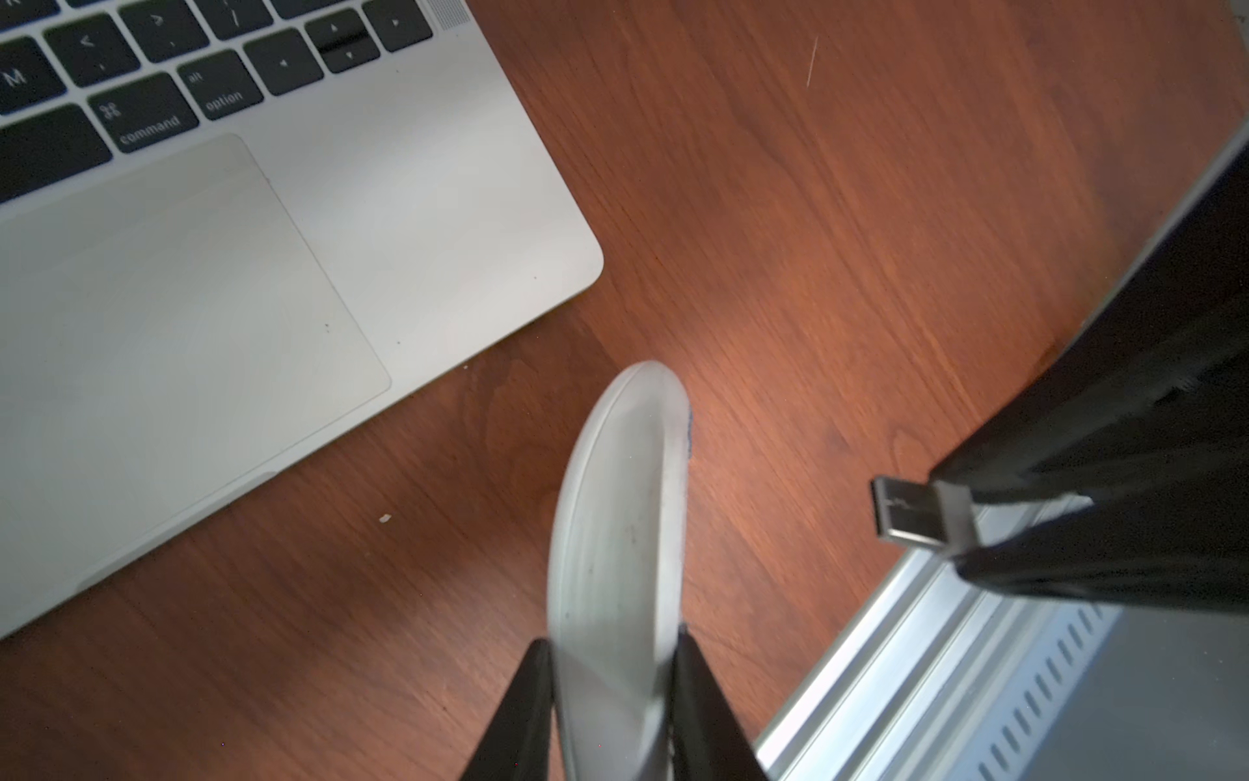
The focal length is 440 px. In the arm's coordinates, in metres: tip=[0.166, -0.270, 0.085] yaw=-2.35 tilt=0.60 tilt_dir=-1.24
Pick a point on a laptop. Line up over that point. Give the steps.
Laptop: pixel (288, 209)
Spot straight below the gripper: (615, 650)
Error right in the image: about -0.086 m
Error up in the image: about 0.110 m
Image right, in the arm's axes = (cos(yaw), sin(yaw)) = (cos(-2.35), sin(-2.35)) = (-0.703, -0.711)
Image up, in the arm's axes = (-sin(yaw), cos(yaw)) = (0.711, -0.703)
Move = error right * image right + error up * image up = -0.086 * (-0.703, -0.711) + 0.110 * (0.711, -0.703) = (0.139, -0.016) m
Target = tip + move = (0.166, -0.270) + (0.139, -0.016) = (0.305, -0.286) m
Length of the move = sqrt(0.139^2 + (-0.016)^2) = 0.140 m
Lined up before the move (within 0.02 m)? 0.140 >= 0.02, so no
